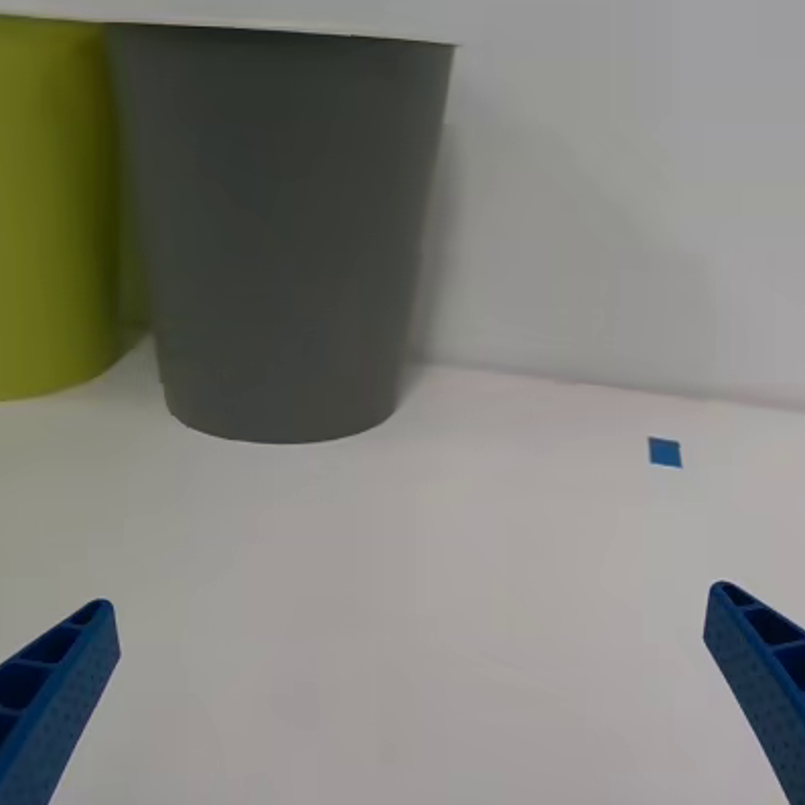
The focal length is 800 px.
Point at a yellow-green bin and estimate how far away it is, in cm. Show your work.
Location: (21, 211)
Edges: (24, 19), (24, 396)
Size in pixels = 396 - 19 = 377 px
Real size ≈ 22.5 cm
Distance = focal length * real size / size in pixels = 800 * 22.5 / 377 = 47.7 cm
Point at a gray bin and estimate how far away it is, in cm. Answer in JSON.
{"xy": [284, 232], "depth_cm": 41.5}
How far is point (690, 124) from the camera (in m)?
0.523
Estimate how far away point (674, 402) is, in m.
0.589
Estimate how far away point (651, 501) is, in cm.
44.5
